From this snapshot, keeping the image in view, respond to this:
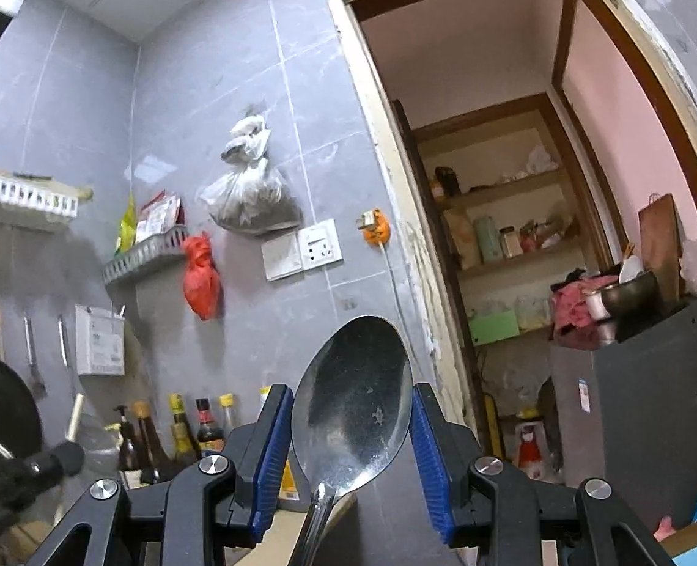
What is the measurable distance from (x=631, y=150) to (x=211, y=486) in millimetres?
1633

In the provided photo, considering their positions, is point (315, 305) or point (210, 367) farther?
point (210, 367)

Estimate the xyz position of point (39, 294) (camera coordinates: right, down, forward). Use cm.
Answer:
(-71.6, 1.9, 65.4)

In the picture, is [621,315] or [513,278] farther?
[513,278]

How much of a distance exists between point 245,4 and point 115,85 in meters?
0.524

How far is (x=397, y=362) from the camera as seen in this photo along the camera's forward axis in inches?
4.59

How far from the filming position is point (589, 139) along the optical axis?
1.476m

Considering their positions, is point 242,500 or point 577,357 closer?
point 242,500

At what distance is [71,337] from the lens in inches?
28.11

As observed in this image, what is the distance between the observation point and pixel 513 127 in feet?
6.217

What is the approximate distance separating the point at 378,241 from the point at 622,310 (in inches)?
35.30

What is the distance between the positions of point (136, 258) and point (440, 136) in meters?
1.728

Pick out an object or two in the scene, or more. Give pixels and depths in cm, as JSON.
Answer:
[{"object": "steel spoon", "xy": [353, 420], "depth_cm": 10.4}]

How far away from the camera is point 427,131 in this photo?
76.79 inches

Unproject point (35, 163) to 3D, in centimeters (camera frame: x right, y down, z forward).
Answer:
(-80.5, -31.8, 68.0)

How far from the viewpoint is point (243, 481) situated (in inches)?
2.85

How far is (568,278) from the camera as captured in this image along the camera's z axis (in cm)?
168.1

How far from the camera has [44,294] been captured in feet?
2.190
